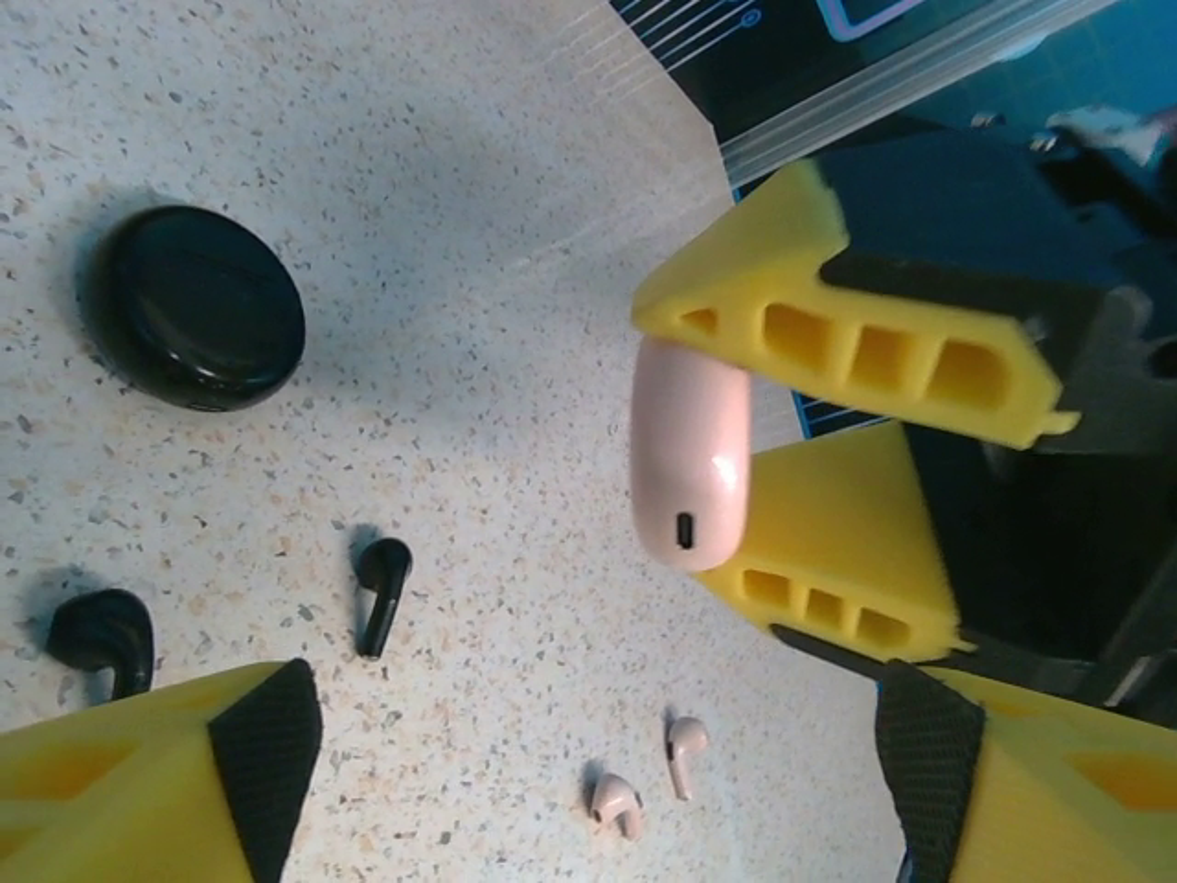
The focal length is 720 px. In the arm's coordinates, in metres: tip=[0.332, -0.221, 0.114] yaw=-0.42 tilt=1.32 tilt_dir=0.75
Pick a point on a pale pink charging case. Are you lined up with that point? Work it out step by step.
Pale pink charging case: pixel (692, 400)
Going straight down, the gripper lands at: (156, 779)
Gap right in the image ≈ 0.002 m
Gap up in the image ≈ 0.046 m
Image right, in the arm's axes = (cos(yaw), sin(yaw)) = (cos(-0.42), sin(-0.42)) = (0.913, -0.408)
Image up, in the arm's axes = (-sin(yaw), cos(yaw)) = (0.408, 0.913)
Move = gap right * image right + gap up * image up = 0.002 * (0.913, -0.408) + 0.046 * (0.408, 0.913) = (0.021, 0.041) m
Goal = tip + move = (0.332, -0.221) + (0.021, 0.041) = (0.353, -0.180) m
Distance to move = sqrt(0.021^2 + 0.041^2) = 0.046 m
Lined up (within 0.02 m)? 0.046 >= 0.02, so no
